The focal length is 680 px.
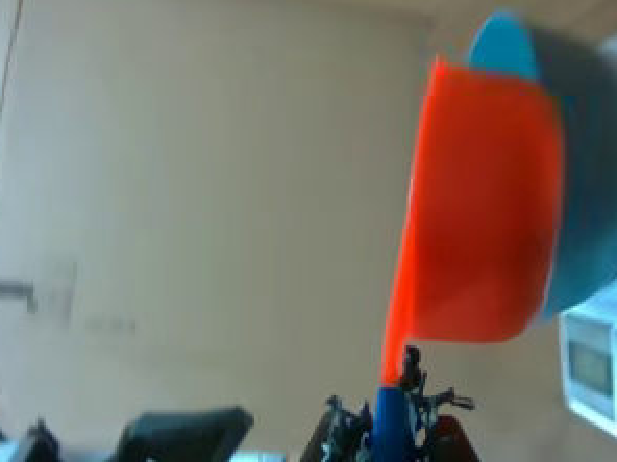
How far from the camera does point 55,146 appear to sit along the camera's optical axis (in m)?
1.098

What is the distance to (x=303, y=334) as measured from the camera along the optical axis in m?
1.154

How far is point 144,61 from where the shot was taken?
43.05 inches

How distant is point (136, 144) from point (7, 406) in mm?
455

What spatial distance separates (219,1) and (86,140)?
0.984 feet

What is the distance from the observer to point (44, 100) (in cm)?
109.0

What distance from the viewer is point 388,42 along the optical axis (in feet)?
3.665

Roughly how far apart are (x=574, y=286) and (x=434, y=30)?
2.727 feet

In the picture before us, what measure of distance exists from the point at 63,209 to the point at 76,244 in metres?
0.058

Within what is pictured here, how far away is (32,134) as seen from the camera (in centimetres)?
109.4

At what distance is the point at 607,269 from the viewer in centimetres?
30.7

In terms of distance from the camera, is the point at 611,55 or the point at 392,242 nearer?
the point at 611,55

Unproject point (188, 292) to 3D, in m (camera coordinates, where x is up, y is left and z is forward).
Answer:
(-0.097, 0.185, 1.135)

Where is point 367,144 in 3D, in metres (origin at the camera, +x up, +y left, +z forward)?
(0.146, -0.103, 1.133)

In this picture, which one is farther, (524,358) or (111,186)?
(111,186)

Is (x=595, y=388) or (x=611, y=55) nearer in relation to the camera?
(x=611, y=55)

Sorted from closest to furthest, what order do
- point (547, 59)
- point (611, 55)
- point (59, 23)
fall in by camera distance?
point (547, 59) < point (611, 55) < point (59, 23)

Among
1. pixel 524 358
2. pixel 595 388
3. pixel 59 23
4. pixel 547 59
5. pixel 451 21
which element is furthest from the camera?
pixel 59 23

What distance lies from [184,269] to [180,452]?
684 millimetres

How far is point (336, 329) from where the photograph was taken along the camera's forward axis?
1157 mm

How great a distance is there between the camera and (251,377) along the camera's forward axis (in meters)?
1.157

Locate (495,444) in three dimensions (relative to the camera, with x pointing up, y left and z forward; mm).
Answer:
(-194, -171, 605)

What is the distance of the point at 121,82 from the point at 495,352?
743 millimetres
